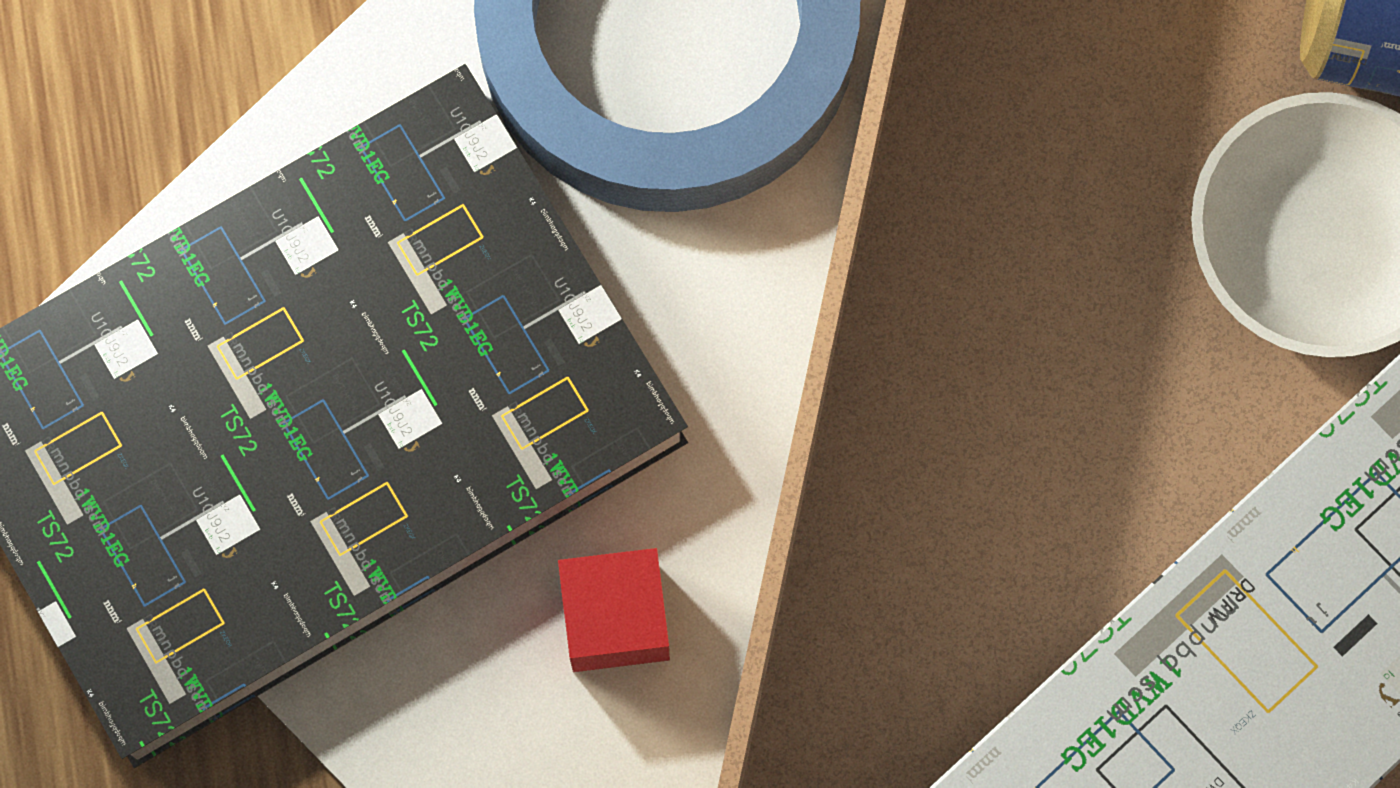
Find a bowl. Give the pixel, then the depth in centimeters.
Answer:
[1306,223], 103.1 centimeters

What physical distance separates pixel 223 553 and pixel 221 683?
0.117ft

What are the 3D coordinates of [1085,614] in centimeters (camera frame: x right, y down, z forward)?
(10.7, 6.1, 101.1)

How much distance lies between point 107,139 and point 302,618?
6.20 inches

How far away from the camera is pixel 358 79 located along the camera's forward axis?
41.24 inches

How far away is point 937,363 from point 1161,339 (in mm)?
63

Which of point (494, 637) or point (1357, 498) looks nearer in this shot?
point (1357, 498)

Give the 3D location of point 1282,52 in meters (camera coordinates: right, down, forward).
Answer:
(0.167, -0.098, 1.046)

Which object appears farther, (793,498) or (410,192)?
(410,192)

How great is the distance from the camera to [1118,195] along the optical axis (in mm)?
1037

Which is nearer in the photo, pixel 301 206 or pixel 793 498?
pixel 793 498

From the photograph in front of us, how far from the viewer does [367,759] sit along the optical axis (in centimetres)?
100.5

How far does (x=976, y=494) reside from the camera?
101.8 cm

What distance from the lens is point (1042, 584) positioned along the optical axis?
1013 mm

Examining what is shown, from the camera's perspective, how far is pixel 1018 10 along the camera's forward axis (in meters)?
1.05

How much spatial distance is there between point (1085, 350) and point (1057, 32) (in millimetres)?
94

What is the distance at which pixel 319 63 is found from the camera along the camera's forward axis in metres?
1.05

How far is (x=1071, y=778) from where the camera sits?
0.93m
